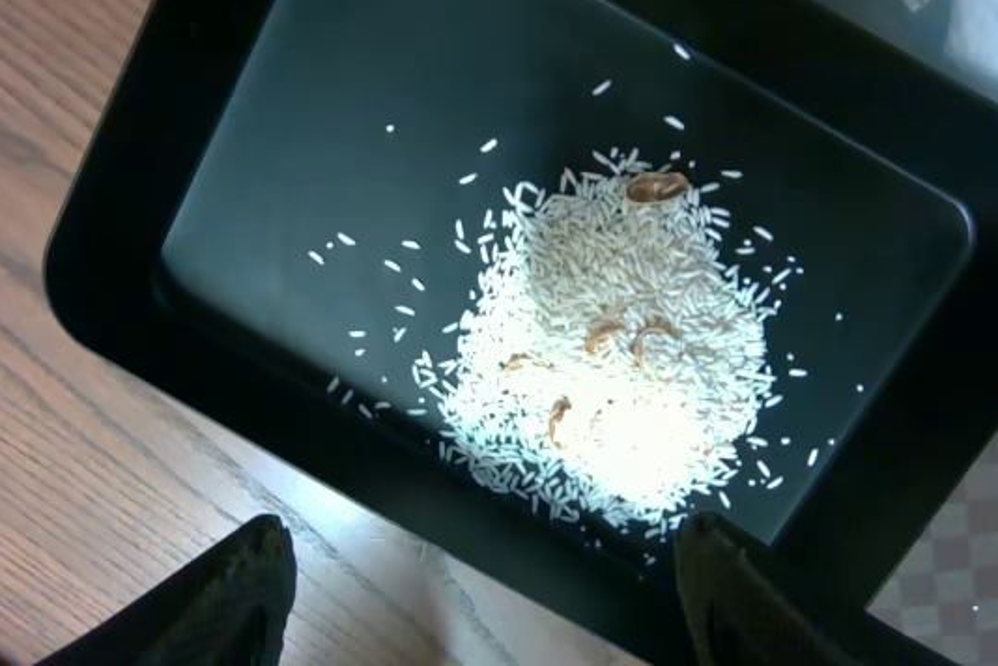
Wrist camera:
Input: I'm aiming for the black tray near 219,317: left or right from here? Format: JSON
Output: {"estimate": "left"}
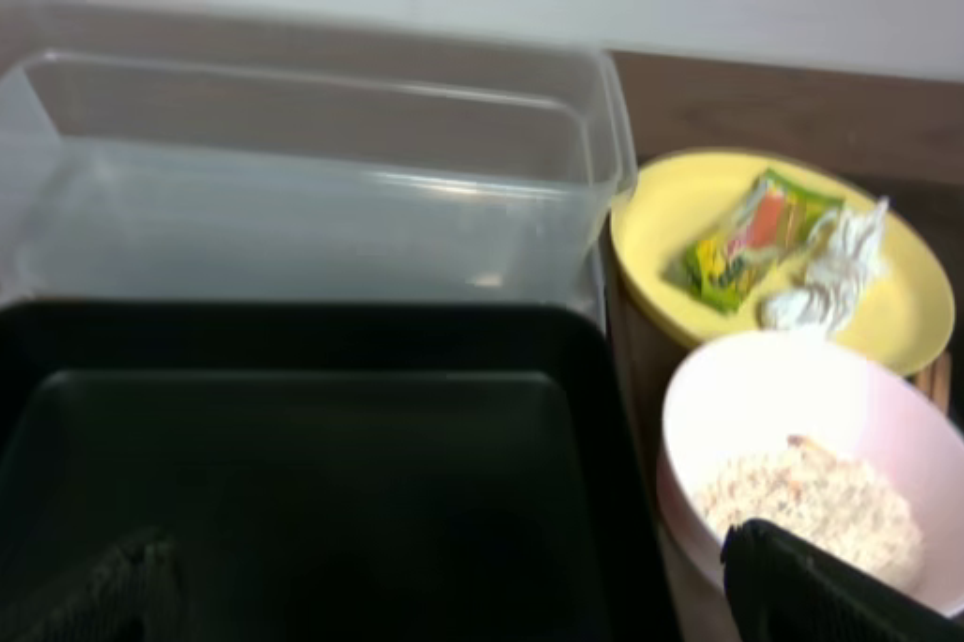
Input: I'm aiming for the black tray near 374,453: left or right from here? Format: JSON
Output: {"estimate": "left"}
